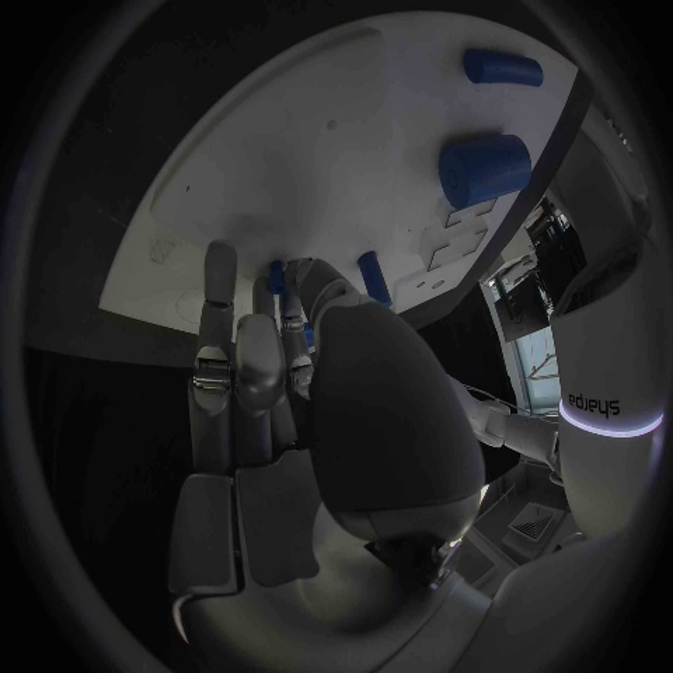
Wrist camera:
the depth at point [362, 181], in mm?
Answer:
The camera sees point [362, 181] at a depth of 84 mm.
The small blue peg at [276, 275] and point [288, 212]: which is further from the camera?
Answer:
Of the small blue peg at [276, 275] and point [288, 212], the one with the larger depth is the small blue peg at [276, 275].
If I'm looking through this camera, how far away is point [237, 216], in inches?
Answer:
The distance between the lens and point [237, 216] is 3 in.
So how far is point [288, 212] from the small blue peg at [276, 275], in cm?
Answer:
The direct distance between point [288, 212] and the small blue peg at [276, 275] works out to 3 cm.
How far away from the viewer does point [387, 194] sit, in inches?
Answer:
The distance between the lens and point [387, 194] is 4 in.
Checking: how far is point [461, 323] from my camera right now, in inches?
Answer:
The camera is separated from point [461, 323] by 48 in.
